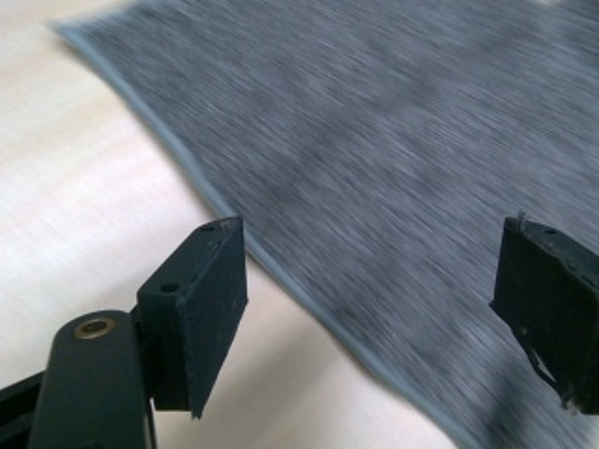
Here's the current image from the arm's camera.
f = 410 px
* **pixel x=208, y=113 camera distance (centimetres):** 17.7
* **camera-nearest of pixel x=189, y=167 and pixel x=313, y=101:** pixel x=189, y=167
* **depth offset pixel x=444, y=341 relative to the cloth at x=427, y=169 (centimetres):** -3.3
